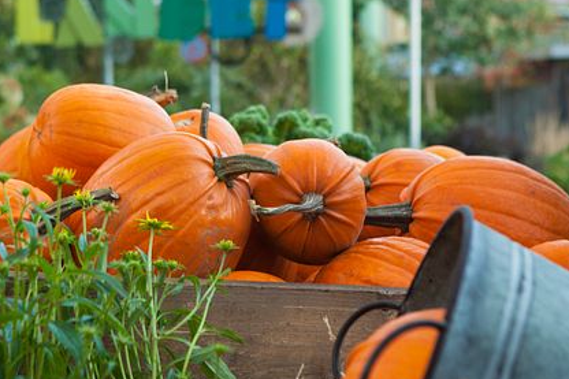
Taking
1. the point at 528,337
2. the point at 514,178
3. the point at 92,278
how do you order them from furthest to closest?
the point at 514,178, the point at 92,278, the point at 528,337

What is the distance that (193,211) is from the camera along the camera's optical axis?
2057mm

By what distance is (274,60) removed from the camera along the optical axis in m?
18.6

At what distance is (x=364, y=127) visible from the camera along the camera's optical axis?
1674 centimetres

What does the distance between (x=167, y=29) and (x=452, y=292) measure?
945 cm

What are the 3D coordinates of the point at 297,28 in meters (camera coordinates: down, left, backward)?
(-1.25, -0.10, -9.55)

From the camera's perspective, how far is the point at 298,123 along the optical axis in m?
3.27

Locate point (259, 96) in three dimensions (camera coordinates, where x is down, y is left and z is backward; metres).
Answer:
(-1.41, 0.38, -18.68)

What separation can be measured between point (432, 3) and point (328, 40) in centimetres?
1526

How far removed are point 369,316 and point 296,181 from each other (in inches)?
13.7

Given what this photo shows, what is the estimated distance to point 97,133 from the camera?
2383mm

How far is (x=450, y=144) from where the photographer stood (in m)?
14.5

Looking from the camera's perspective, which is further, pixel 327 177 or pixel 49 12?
pixel 49 12

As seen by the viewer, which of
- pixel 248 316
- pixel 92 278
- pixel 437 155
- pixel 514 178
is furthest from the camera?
pixel 437 155

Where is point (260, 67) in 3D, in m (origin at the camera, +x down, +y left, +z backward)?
(-1.87, 0.37, -18.93)

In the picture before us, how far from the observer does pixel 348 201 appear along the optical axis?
2.15 m

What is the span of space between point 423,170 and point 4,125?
375 inches

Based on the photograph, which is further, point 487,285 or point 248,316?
point 248,316

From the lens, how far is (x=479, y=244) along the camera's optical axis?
1176 millimetres

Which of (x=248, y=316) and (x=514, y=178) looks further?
(x=514, y=178)

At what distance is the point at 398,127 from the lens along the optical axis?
1843 centimetres

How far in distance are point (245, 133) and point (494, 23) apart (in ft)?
72.5

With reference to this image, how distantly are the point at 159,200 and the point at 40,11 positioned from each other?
1316 cm
